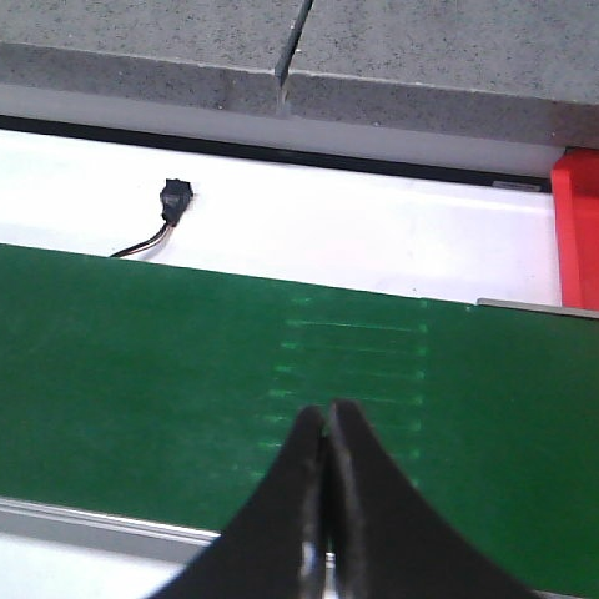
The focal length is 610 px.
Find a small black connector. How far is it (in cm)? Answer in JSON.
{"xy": [177, 194], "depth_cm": 49.0}
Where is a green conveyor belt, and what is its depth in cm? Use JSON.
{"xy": [127, 387], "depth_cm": 32.5}
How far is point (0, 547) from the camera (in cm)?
34.2
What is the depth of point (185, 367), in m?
0.332
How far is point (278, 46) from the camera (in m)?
0.473
